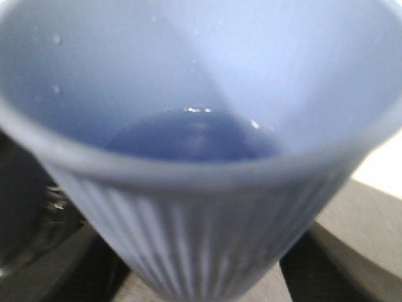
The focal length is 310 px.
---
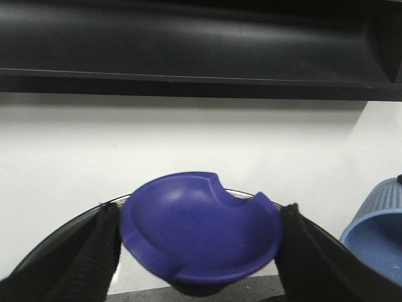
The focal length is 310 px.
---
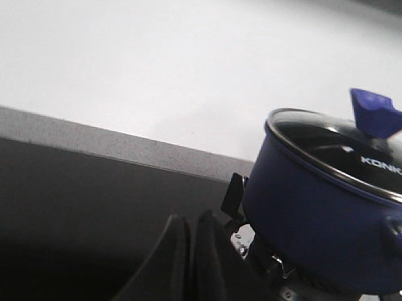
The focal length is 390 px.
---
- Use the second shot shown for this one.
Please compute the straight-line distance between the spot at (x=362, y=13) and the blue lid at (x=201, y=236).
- roughly 0.409 m
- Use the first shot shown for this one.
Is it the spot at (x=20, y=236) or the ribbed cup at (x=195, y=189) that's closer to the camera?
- the ribbed cup at (x=195, y=189)
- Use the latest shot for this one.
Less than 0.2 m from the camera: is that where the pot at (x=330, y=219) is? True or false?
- false
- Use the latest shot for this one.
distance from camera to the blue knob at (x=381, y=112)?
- roughly 0.311 m
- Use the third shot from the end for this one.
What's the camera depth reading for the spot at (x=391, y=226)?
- roughly 0.370 m
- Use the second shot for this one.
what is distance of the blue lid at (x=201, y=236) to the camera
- roughly 0.120 m
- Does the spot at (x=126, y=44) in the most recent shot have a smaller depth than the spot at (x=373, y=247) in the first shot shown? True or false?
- false
